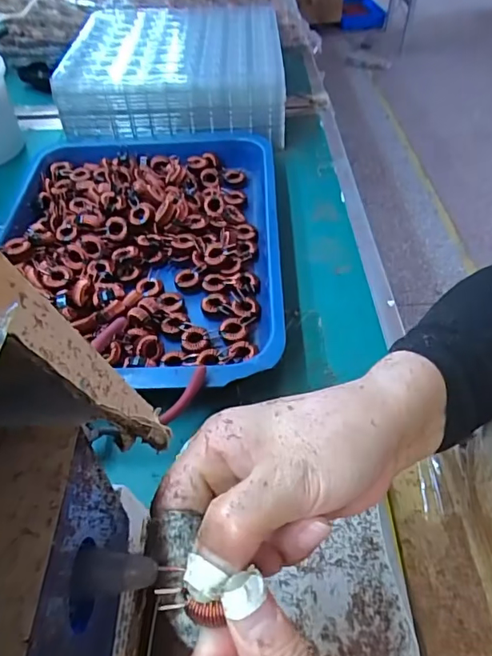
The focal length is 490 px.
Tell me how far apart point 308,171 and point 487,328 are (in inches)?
15.21

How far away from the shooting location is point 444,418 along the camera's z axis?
263 mm

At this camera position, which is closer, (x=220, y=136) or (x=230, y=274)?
(x=230, y=274)

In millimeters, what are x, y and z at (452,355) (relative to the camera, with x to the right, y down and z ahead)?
(113, 15, 268)

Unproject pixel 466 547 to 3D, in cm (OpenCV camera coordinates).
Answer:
(14.0, 13.9, 31.0)

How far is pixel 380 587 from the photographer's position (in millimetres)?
298

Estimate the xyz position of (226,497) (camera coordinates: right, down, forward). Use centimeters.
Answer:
(-0.8, 6.4, 18.4)

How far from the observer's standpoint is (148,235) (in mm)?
515

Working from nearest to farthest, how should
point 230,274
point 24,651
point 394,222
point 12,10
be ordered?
point 24,651, point 230,274, point 12,10, point 394,222

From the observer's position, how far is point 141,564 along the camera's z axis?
0.626 feet

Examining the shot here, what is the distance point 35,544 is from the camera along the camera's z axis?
15.6 cm

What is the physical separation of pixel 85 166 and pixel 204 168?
14.8 cm

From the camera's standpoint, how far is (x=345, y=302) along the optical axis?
1.555 feet

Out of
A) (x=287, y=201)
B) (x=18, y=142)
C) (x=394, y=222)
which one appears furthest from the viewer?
(x=394, y=222)

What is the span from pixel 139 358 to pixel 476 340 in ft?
0.83

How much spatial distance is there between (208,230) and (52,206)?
19.1cm

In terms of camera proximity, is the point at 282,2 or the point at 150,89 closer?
the point at 150,89

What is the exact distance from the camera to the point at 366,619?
0.29m

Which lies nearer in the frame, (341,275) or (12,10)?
(341,275)

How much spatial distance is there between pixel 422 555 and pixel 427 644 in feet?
0.17

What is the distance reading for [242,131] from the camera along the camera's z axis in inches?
24.56

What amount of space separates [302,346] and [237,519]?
0.28 meters

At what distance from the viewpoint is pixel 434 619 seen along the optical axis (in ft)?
0.93
